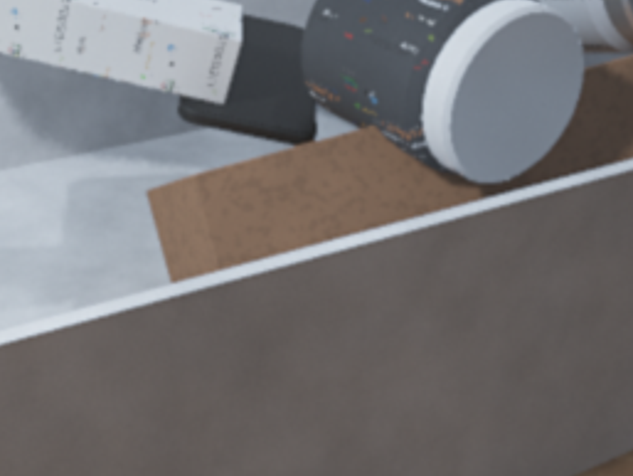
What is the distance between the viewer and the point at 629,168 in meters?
0.372

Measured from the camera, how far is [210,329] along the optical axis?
0.289 meters

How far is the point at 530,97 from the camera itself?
17.42 inches

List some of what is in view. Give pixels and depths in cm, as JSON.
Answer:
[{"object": "phone", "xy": [262, 90], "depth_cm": 58.1}, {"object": "box", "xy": [60, 13], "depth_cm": 52.0}, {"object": "jar", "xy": [444, 62], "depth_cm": 41.9}]

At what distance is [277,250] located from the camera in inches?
17.50

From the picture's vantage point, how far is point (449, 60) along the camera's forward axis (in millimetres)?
418

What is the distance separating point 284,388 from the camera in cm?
31.4
